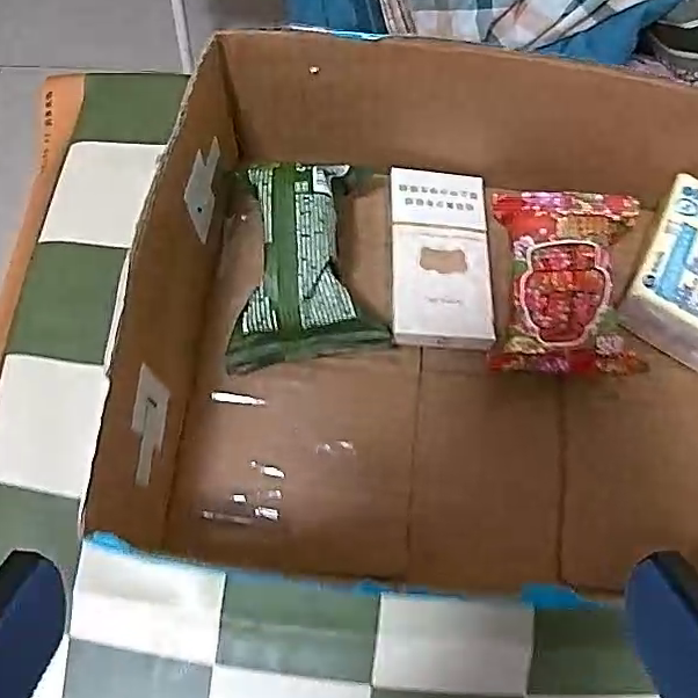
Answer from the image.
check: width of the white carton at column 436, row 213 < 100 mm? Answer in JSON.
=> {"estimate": true}
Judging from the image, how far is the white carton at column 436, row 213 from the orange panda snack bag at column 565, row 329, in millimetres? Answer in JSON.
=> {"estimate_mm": 97}
